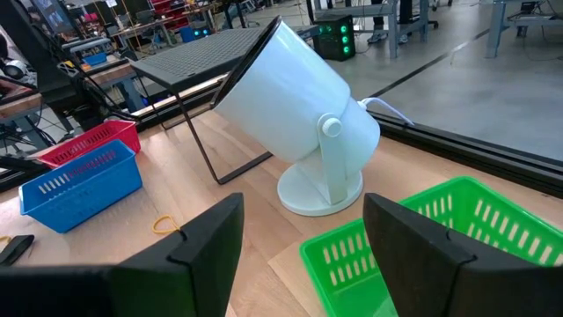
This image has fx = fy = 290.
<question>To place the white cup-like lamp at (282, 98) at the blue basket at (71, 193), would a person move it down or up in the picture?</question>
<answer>Down.</answer>
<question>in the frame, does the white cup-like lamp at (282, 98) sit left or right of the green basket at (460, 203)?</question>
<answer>Left.</answer>
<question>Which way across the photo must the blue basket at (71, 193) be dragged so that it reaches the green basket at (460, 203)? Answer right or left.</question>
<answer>Right.</answer>
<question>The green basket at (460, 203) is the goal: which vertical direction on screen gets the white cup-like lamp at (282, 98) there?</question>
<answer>Down.</answer>
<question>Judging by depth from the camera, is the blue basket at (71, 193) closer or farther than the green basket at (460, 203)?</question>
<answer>Farther.</answer>
